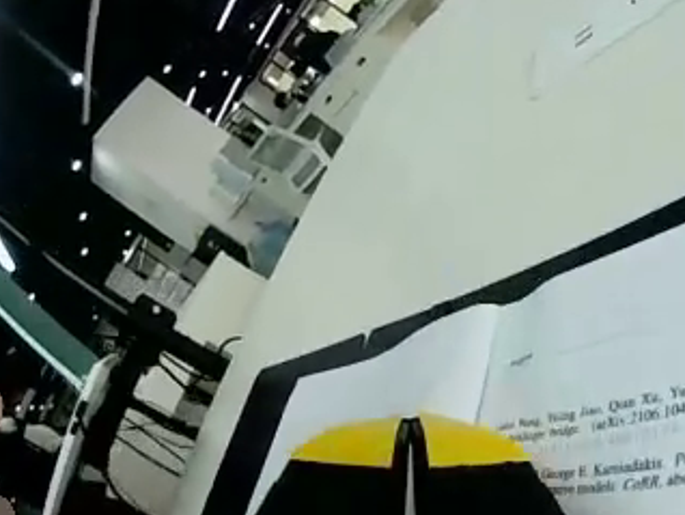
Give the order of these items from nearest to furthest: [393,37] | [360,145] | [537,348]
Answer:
[537,348] → [360,145] → [393,37]

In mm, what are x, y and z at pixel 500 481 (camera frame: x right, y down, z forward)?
(28, 43, 75)

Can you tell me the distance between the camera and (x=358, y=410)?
0.192 meters

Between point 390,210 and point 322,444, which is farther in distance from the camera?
point 390,210

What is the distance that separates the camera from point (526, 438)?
0.099m

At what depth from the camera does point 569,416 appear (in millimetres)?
91

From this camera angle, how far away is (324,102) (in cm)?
274.1

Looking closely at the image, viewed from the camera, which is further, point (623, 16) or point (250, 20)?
point (250, 20)

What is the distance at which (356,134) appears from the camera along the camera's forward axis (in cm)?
66.6

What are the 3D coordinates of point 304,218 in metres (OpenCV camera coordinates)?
(-0.052, -0.053, 0.627)

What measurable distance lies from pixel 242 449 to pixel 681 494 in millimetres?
308

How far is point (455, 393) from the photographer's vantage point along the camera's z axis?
135mm

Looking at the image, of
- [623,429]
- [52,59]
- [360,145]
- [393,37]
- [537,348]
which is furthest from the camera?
[52,59]

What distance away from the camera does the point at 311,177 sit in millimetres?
3285

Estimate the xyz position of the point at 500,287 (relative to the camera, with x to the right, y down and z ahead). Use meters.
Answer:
(0.057, 0.011, 0.158)

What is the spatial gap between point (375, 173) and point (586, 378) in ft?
1.146

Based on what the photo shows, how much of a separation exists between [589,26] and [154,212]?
15.567ft

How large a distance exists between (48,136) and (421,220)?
4.637 meters

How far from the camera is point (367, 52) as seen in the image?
2.335 m

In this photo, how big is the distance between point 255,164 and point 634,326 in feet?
11.718

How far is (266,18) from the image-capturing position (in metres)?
5.030

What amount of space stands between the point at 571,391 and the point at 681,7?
17.0 cm

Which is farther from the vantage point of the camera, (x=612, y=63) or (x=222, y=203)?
(x=222, y=203)
